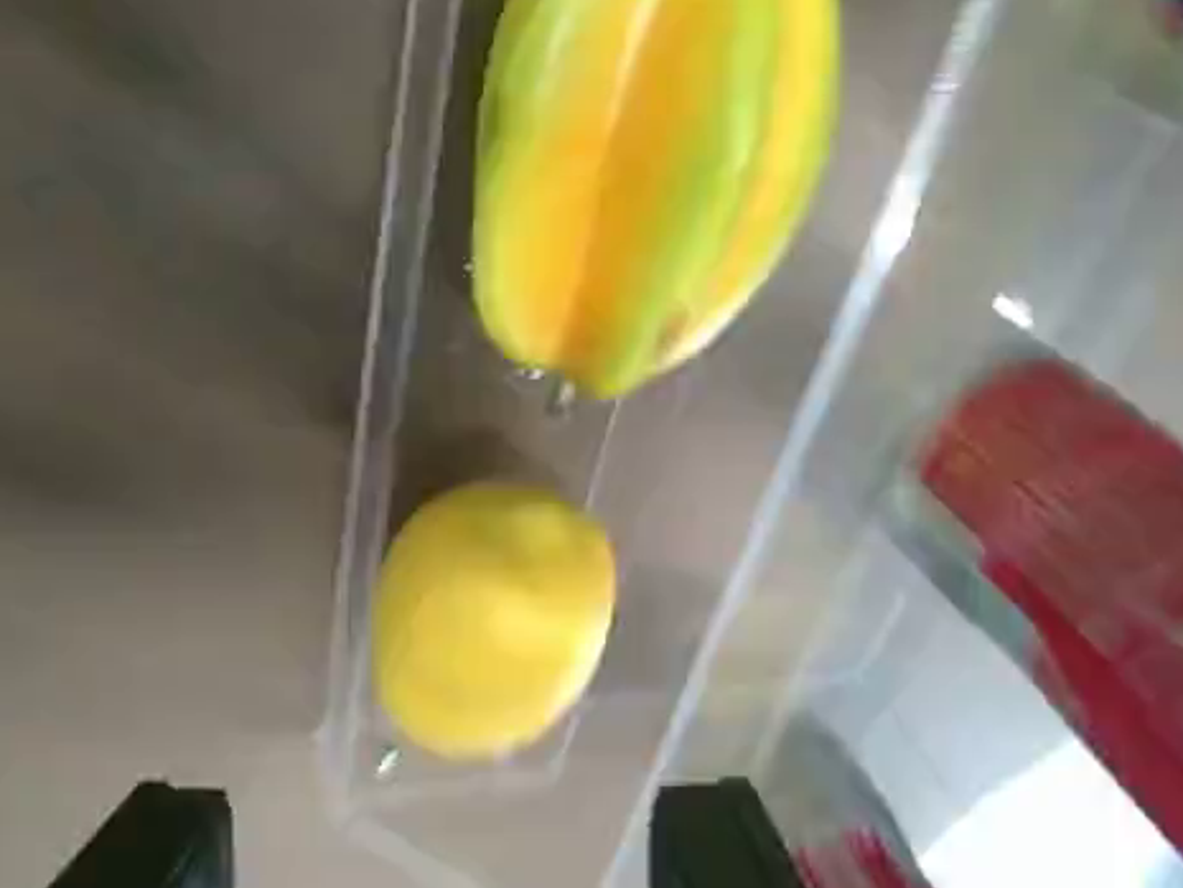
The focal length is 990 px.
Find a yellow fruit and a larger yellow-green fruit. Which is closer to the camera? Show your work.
Yellow fruit: pixel (492, 614), depth ≈ 24.7 cm
Larger yellow-green fruit: pixel (655, 120), depth ≈ 17.4 cm
Comparison: 17.4 < 24.7
Closer: larger yellow-green fruit
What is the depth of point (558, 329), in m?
0.21
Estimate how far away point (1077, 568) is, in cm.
17.0
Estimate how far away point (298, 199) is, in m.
0.22
